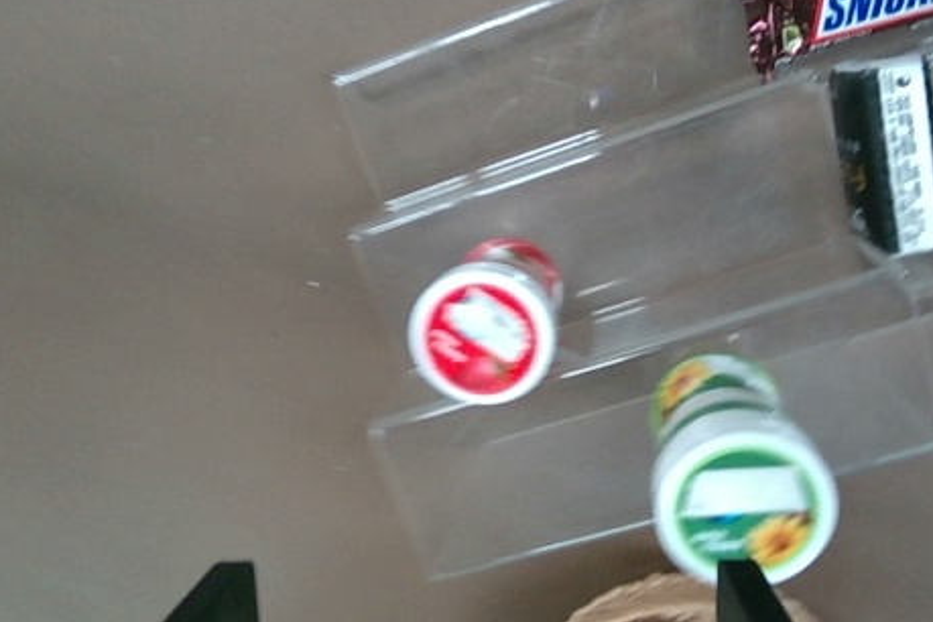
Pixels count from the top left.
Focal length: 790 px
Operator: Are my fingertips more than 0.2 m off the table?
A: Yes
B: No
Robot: A: Yes
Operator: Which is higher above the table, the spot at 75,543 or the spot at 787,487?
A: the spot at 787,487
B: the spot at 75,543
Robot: A: the spot at 787,487
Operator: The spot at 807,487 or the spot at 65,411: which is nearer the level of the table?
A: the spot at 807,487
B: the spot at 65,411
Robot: B: the spot at 65,411
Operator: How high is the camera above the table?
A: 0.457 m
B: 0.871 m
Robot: A: 0.457 m
